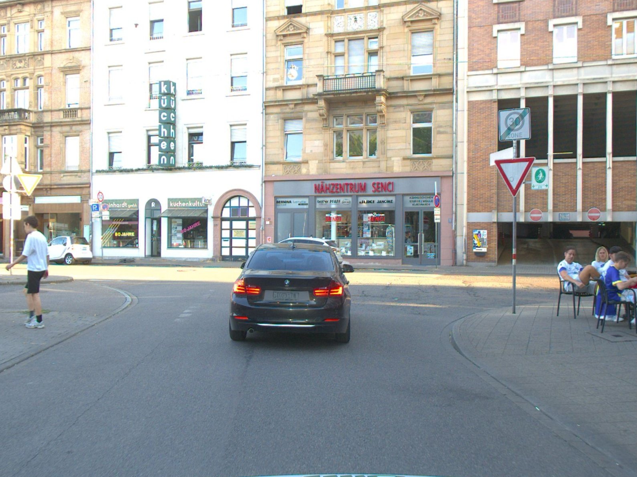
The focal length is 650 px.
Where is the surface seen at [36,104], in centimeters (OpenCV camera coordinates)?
(-1835, -829, 4214)

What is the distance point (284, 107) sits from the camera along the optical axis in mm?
36165

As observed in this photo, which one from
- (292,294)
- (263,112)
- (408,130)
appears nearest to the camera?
(292,294)

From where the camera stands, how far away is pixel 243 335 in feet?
30.4

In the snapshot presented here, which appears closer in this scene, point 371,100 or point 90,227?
point 371,100

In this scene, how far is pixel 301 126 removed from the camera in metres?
36.1

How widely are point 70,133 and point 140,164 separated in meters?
5.61

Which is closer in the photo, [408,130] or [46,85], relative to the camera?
[408,130]

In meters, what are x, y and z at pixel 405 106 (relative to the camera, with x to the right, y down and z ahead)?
(4.54, -6.58, 33.87)

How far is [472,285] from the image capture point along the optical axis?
64.8 feet

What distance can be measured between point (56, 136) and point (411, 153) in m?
23.1

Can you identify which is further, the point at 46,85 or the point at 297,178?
the point at 46,85

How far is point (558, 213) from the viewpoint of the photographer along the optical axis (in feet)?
103

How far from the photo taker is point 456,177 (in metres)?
32.9

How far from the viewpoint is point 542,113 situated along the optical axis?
120 feet

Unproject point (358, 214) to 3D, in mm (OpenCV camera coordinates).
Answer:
(2336, -1330, 38058)

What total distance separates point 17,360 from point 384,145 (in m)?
27.4

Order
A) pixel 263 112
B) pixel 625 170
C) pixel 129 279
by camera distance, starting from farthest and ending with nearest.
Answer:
pixel 263 112 → pixel 625 170 → pixel 129 279

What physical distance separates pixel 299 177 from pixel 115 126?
41.8 ft

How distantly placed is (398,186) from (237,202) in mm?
9546

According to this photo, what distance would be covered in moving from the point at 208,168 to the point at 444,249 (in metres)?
14.3

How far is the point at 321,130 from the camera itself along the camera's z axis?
35.4m

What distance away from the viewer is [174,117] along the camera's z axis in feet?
124
